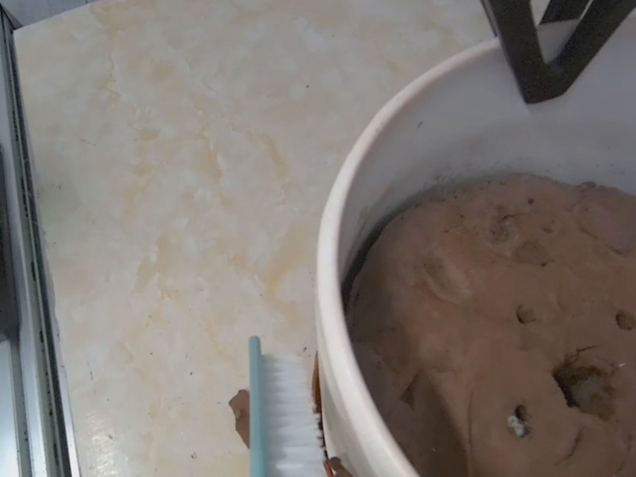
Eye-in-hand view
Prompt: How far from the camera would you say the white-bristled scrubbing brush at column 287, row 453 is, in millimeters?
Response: Maybe 102 millimetres.

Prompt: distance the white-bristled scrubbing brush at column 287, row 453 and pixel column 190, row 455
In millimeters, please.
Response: I'd say 208 millimetres.

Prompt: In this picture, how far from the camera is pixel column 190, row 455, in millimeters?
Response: Roughly 279 millimetres from the viewpoint.

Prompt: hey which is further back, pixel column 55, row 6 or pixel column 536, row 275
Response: Pixel column 55, row 6 is further away.

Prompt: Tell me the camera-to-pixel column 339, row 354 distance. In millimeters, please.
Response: About 132 millimetres from the camera.

